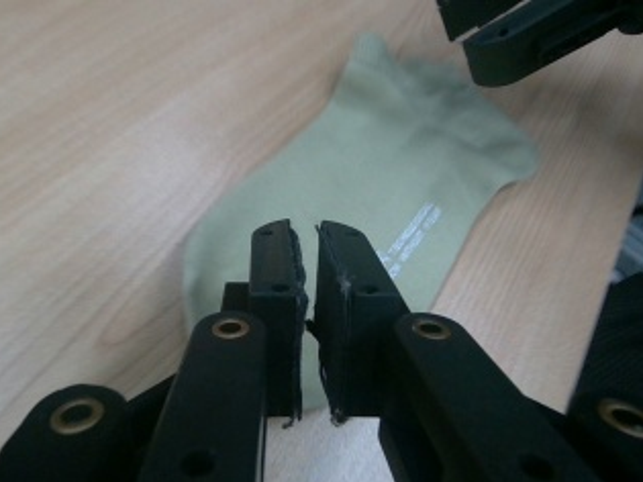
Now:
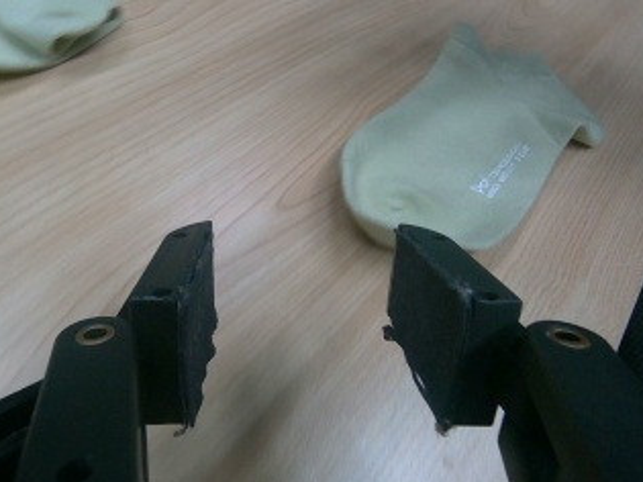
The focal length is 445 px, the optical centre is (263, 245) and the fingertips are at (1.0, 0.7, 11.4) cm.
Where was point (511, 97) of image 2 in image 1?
[429, 129]
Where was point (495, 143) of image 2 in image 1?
[401, 200]
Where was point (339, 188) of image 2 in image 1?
[181, 305]
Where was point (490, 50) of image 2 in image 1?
[405, 66]
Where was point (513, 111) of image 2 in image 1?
[427, 153]
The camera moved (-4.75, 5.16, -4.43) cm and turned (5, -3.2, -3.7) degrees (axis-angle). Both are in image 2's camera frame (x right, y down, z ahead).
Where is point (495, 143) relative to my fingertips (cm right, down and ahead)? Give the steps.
Match in image 1: (401, 200)
Lens distortion: small
With the camera's turn undone = (401, 200) rotated by (-5, 3.2, 3.7) degrees = (430, 248)
Parallax in y = 248 - 143 = 105 px
Pixels from centre = 248 - 245 = 3 px
Depth = (focal length * move down - pixels from centre * move ahead) / parallax = (445 * 5.16 - 3 * (-4.43)) / 105 = (2296.2 - (-13.29)) / 105 = 2309.49 / 105 = 22.0 cm
Right of the camera = (x - centre x) * depth / focal length = (495 - 263) * 22.0 / 445 = 11.5 cm
Down from the camera = (y - centre y) * depth / focal length = (143 - 245) * 22.0 / 445 = -5.0 cm
Offset = (right, down, depth) - fingertips = (11.5, -5.0, 22.0) - (1.0, 0.7, 11.4) = (10.5, -5.7, 10.6) cm
Would the fingertips close on that exact spot? no
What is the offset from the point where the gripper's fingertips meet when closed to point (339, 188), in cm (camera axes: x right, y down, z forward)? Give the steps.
Match in image 1: (181, 305)
Lens distortion: small
With the camera's turn undone = (181, 305) rotated by (-5, 3.2, 3.7) degrees = (200, 340)
Parallax in y = 340 - 188 = 152 px
Pixels from centre = 340 - 245 = 95 px
Depth = (focal length * move down - pixels from centre * move ahead) / parallax = (445 * 5.16 - 95 * (-4.43)) / 152 = (2296.2 - (-420.85)) / 152 = 2717.05 / 152 = 17.9 cm
Right of the camera = (x - centre x) * depth / focal length = (339 - 263) * 17.9 / 445 = 3.1 cm
Down from the camera = (y - centre y) * depth / focal length = (188 - 245) * 17.9 / 445 = -2.3 cm
Offset = (right, down, depth) - fingertips = (3.1, -2.3, 17.9) - (1.0, 0.7, 11.4) = (2.1, -3.0, 6.5) cm
Would the fingertips close on that exact spot? no
